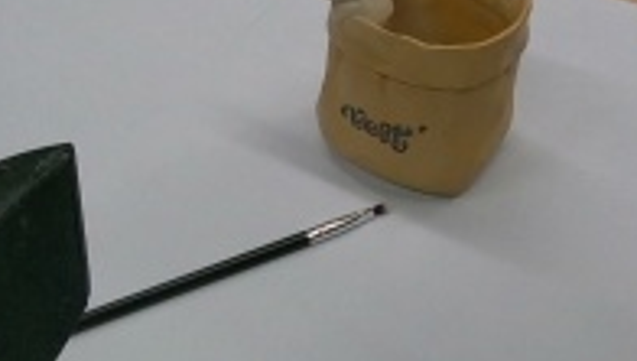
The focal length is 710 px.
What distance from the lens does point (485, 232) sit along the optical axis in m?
0.283

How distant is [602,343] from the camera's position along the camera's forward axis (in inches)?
9.67

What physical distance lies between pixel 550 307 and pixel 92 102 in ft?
0.768

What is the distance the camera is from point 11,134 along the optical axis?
0.337 meters

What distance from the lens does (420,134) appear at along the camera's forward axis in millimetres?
272

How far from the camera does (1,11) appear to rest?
1.372ft

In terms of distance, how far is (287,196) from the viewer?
0.987ft

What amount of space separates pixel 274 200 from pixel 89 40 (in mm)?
167

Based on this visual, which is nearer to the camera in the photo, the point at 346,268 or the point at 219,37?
the point at 346,268

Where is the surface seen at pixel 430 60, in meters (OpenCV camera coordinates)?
(0.040, -0.043, 0.248)

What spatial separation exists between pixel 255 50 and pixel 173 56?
0.044 metres

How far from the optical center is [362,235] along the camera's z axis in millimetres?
285

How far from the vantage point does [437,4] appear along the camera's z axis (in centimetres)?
30.1

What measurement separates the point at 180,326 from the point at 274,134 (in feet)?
0.348

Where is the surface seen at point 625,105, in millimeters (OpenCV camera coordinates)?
(147, -36, 334)

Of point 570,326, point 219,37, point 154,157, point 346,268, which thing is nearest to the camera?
point 570,326

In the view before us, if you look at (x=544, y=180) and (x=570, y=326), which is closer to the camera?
(x=570, y=326)

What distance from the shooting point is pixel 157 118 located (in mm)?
342

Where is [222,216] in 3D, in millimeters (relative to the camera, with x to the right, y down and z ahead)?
(-39, 14, 294)

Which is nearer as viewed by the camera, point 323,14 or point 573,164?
point 573,164

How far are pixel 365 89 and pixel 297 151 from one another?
0.199 feet

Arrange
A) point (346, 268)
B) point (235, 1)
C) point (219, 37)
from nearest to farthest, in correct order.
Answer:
1. point (346, 268)
2. point (219, 37)
3. point (235, 1)

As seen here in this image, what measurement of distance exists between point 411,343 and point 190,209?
108 mm
